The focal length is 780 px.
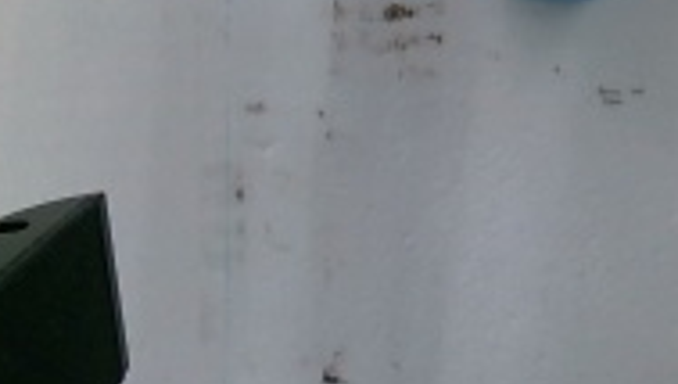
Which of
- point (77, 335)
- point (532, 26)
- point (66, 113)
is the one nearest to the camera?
point (77, 335)

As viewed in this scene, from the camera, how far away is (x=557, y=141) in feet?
0.892

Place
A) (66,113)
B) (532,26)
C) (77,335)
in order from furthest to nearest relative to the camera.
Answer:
(66,113) > (532,26) > (77,335)

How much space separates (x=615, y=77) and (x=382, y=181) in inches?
3.57

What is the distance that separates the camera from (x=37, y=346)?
8.3 cm

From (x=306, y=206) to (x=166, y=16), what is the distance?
83mm

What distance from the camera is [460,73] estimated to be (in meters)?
0.274

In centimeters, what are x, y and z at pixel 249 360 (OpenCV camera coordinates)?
(-3.2, 6.3, 29.4)

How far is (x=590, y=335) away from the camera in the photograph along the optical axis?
27.8 cm

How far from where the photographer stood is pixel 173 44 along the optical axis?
0.285 metres

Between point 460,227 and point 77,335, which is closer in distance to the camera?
point 77,335

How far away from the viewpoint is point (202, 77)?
0.934 ft

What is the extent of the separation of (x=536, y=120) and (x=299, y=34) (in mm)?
89

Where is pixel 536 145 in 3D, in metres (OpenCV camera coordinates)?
(0.071, -0.017, 0.273)

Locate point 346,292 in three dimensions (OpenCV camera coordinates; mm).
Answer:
(3, 37, 287)

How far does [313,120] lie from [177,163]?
2.05 inches

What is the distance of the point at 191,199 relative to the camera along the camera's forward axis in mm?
290

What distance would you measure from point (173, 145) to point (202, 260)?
0.043 meters

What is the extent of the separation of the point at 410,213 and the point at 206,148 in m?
0.077

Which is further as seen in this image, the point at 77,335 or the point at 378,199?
the point at 378,199

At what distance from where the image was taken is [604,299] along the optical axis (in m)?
0.276

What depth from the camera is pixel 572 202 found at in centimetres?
27.4

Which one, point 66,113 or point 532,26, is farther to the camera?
point 66,113
